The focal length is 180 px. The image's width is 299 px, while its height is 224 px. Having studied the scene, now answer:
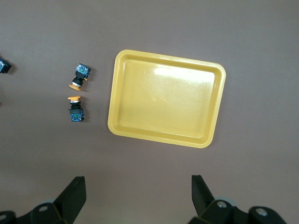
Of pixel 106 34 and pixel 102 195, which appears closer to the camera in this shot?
pixel 106 34

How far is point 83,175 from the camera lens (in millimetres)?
624

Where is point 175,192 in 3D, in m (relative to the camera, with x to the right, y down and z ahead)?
(0.086, 0.273, 0.615)

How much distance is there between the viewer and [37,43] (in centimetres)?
57.2

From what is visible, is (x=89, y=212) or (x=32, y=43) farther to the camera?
(x=89, y=212)

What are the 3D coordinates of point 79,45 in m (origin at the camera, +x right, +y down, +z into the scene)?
(-0.224, -0.211, 0.567)

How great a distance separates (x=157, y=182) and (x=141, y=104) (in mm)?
272

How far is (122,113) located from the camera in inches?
23.24

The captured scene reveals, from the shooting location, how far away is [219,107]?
55.0 centimetres

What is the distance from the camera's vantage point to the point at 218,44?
0.54m

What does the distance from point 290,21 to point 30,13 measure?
2.581 ft

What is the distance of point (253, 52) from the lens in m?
0.54

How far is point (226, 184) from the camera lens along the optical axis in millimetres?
603

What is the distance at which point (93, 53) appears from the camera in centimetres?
56.9

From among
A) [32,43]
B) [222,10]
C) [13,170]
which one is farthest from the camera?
[13,170]

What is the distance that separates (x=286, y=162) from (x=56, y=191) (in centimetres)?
78.8

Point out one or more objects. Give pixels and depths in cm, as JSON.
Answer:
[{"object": "yellow tray", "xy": [166, 139], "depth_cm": 56.9}]

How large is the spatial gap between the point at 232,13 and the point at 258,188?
56.7 centimetres
